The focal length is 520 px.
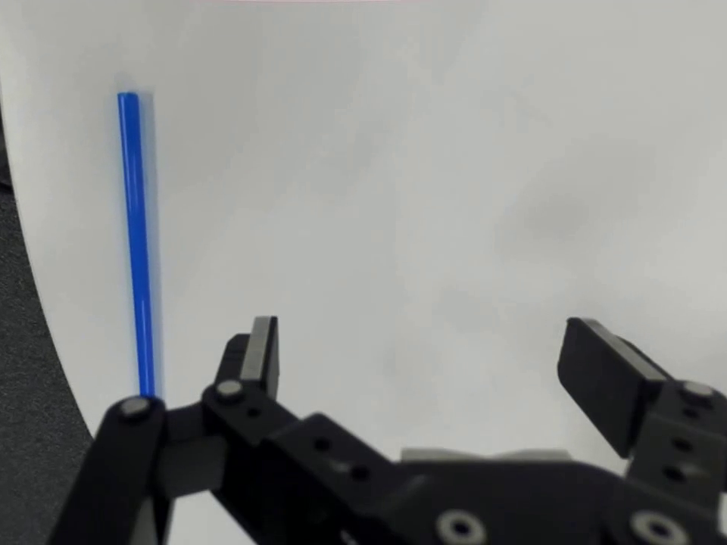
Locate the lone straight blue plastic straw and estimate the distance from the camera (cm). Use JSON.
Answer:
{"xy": [135, 235], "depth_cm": 23.3}

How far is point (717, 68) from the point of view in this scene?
0.20 meters

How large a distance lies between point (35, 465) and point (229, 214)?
1.63 meters

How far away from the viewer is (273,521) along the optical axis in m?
0.10

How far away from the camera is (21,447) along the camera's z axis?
1.42m

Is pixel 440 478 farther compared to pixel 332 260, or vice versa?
pixel 332 260

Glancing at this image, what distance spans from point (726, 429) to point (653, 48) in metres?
0.14

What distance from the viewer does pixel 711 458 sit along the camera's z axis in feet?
0.30

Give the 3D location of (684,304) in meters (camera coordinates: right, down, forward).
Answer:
(0.139, 0.014, 0.240)

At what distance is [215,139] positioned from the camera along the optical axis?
21.7 centimetres

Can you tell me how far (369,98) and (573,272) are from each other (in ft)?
0.38

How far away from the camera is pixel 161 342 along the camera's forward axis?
27.1 centimetres

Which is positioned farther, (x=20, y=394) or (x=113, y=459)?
(x=20, y=394)

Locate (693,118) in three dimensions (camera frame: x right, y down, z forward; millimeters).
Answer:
(121, -57, 204)

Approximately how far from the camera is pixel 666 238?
226mm

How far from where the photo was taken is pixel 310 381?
27.5 centimetres

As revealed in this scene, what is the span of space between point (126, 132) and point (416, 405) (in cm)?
19.4
